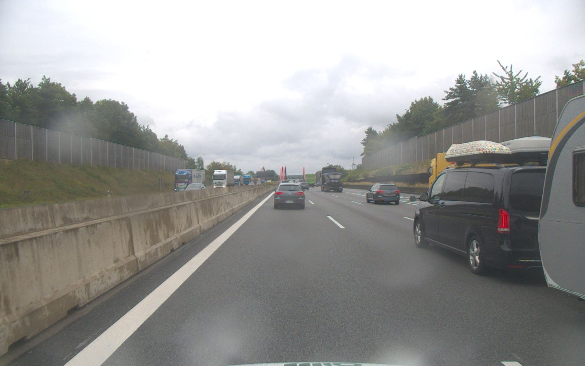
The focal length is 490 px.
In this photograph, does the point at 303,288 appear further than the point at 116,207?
No

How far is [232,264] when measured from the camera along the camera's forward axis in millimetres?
9181

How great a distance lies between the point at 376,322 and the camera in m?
5.38

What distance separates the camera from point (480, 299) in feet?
21.6

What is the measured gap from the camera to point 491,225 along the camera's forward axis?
781 centimetres

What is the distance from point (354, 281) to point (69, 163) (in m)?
78.9

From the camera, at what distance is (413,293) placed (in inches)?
271

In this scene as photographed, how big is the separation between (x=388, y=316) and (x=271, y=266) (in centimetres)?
344

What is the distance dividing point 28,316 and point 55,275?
73cm

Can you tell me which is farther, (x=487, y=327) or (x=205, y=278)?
(x=205, y=278)

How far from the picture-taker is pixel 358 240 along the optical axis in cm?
1313

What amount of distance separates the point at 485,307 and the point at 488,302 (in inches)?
15.4

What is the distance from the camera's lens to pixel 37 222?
1293cm

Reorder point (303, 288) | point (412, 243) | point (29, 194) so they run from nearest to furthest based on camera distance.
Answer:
point (303, 288)
point (412, 243)
point (29, 194)

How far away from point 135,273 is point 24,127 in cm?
6580

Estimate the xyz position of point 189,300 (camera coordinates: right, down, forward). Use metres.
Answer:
(-1.40, 1.48, 6.34)

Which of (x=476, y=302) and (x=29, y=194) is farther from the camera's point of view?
(x=29, y=194)

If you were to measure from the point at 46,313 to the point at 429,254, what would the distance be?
306 inches

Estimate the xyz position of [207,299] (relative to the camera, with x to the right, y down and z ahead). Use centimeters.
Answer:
(-118, 149, 643)

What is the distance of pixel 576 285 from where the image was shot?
20.6ft

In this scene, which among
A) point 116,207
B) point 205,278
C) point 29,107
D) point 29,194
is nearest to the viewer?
point 205,278

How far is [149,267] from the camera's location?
8548 millimetres

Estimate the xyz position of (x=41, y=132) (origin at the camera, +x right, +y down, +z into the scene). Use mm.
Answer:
(-35618, -6327, 68557)
